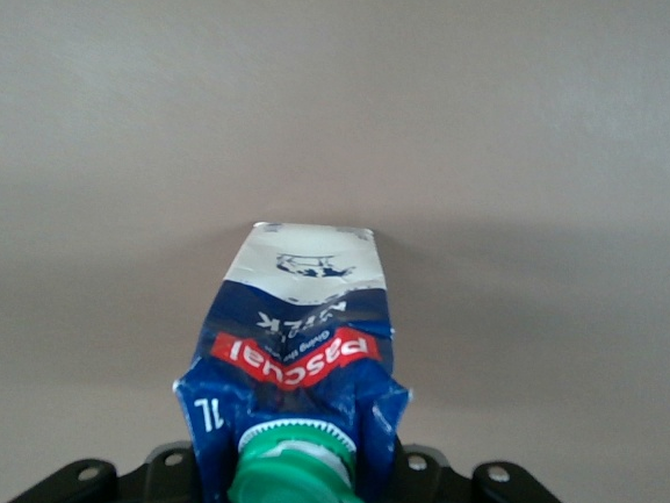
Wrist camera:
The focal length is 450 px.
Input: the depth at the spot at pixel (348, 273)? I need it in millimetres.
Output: Approximately 200 millimeters.
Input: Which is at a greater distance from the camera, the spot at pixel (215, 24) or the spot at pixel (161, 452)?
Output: The spot at pixel (215, 24).
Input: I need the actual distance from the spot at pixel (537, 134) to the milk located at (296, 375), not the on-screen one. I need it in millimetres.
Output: Approximately 238 millimeters.
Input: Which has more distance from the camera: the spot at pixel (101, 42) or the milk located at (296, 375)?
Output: The spot at pixel (101, 42).
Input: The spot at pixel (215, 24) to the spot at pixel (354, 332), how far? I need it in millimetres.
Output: Approximately 218 millimeters.
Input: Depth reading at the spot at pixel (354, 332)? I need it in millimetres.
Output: Approximately 137 millimeters.
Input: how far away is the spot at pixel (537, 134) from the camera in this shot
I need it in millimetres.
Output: Approximately 286 millimeters.
